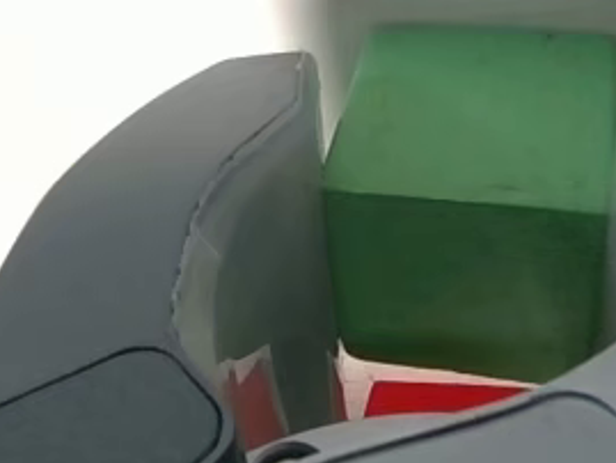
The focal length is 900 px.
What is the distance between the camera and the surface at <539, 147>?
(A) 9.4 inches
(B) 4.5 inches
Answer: (B) 4.5 inches
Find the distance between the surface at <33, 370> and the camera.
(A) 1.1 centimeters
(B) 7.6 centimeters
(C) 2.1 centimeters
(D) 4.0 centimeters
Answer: (B) 7.6 centimeters
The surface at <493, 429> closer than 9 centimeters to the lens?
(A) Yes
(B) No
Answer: (A) Yes
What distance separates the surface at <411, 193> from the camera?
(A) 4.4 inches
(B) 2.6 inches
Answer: (A) 4.4 inches
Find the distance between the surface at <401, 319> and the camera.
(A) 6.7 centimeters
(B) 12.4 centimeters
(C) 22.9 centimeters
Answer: (B) 12.4 centimeters
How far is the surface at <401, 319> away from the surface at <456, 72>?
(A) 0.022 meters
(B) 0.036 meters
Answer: (B) 0.036 meters
